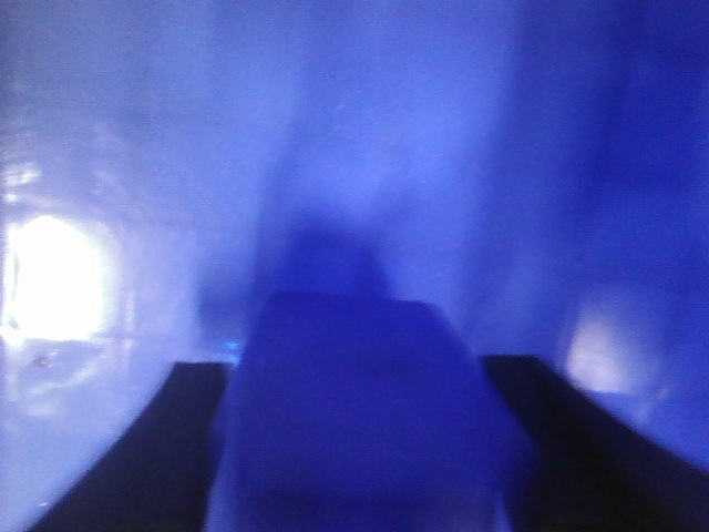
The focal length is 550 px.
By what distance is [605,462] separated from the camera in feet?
0.25

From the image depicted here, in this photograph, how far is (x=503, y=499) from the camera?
7.6 centimetres

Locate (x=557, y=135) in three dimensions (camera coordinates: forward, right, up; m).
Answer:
(0.151, 0.056, 0.031)

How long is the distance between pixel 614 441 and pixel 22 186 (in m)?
0.14

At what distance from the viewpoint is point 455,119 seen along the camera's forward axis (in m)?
0.15

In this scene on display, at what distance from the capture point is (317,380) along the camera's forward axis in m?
0.09

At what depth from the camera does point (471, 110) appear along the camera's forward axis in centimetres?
14.8

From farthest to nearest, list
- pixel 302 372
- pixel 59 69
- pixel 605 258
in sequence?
pixel 605 258, pixel 59 69, pixel 302 372

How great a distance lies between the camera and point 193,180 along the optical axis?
0.459 ft

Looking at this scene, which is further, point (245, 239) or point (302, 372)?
point (245, 239)

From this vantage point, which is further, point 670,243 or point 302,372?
point 670,243

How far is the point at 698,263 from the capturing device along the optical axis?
0.16 m

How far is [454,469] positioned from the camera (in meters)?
0.07

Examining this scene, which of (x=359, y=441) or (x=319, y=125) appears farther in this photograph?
(x=319, y=125)

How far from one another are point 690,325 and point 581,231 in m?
0.05

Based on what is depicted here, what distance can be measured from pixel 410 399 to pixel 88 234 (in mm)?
99

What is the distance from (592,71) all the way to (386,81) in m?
0.06

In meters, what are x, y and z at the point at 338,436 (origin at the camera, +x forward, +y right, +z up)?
(0.078, -0.002, -0.027)

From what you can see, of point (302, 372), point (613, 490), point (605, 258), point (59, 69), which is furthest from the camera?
point (605, 258)

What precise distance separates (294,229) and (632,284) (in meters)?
0.10

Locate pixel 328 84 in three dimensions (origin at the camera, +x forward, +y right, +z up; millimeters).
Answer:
(142, -7, 42)

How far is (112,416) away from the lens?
5.86 inches

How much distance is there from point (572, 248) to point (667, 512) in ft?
0.33
